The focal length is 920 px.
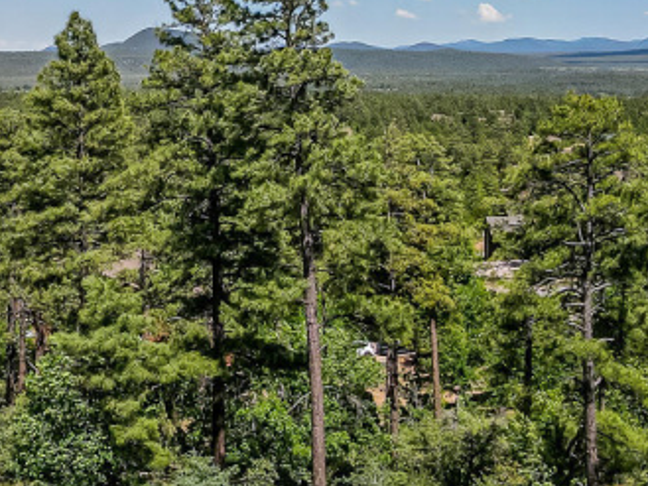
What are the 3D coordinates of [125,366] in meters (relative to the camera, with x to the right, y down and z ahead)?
(-4.30, 2.67, 19.67)

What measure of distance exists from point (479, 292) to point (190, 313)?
74.5ft

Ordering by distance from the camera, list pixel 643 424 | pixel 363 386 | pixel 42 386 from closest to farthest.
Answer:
1. pixel 42 386
2. pixel 363 386
3. pixel 643 424

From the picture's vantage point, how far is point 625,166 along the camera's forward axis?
22445 millimetres

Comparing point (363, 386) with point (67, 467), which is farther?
point (363, 386)

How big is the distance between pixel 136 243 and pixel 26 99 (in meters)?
5.76

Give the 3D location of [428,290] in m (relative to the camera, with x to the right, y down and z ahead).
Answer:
(3.16, 1.46, 30.66)

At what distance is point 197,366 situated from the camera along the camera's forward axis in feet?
67.8

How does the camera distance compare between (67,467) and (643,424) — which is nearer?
(67,467)

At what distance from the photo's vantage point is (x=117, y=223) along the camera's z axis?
2216 centimetres

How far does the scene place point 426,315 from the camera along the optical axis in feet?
107

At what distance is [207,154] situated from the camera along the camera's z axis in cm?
2085

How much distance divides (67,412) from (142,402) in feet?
5.72

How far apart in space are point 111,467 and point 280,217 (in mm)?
6818

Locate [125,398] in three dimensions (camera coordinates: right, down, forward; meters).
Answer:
(-4.32, 3.37, 19.81)

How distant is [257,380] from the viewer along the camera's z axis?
23672mm

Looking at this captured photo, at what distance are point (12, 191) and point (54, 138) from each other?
5.87 feet

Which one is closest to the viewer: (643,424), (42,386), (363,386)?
(42,386)

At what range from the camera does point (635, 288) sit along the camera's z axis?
21.8m

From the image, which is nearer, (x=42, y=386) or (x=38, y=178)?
(x=42, y=386)

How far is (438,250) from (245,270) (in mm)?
10588

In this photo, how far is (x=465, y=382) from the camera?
3966 cm

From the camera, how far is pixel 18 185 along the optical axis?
23248 millimetres
